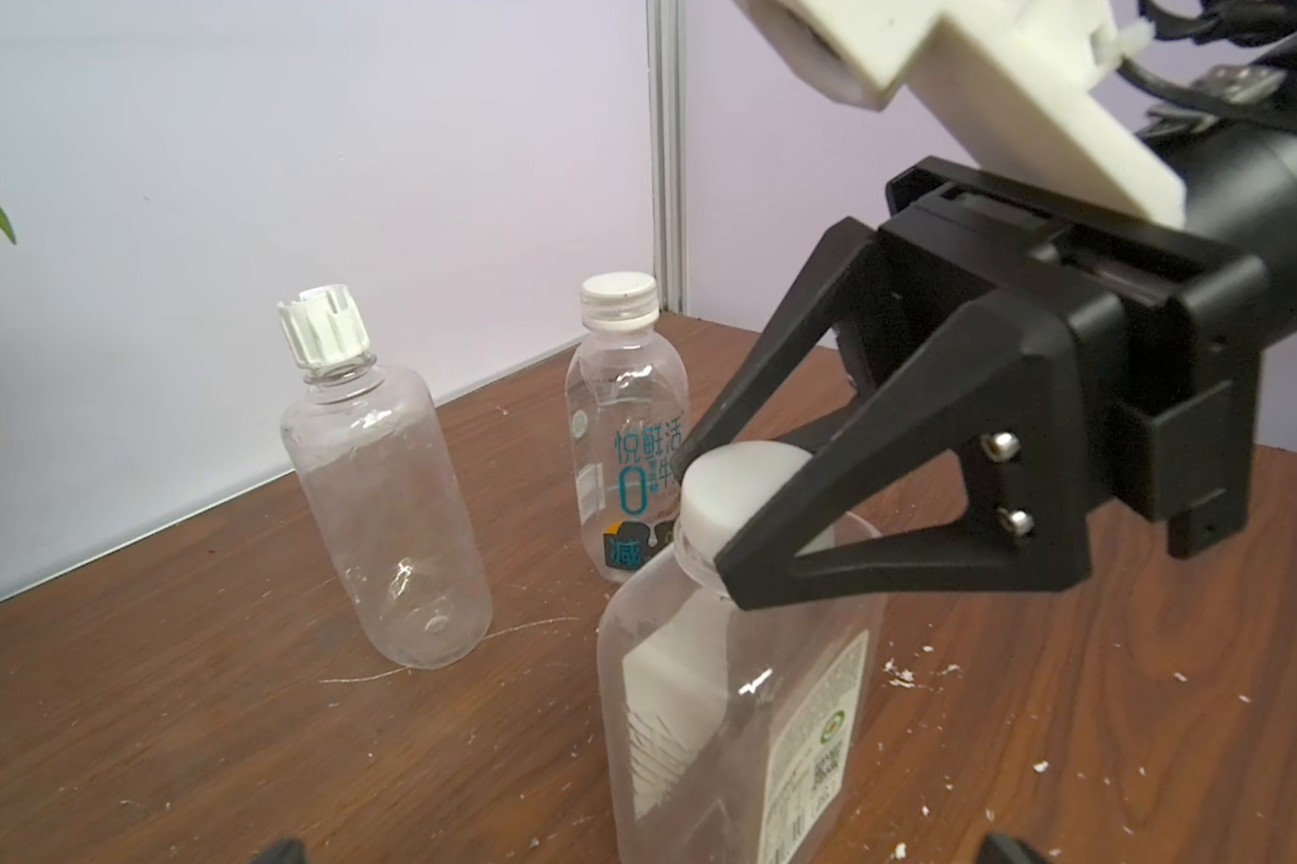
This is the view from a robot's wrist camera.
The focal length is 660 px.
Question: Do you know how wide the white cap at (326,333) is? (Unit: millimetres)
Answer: 32

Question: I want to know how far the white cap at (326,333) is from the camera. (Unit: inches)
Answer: 11.3

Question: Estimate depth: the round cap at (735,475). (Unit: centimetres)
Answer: 16.9

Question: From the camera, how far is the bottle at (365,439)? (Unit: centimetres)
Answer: 29.8

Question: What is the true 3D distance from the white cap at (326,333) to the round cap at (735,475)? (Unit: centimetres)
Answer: 20.7

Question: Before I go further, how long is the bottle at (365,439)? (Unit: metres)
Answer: 0.187

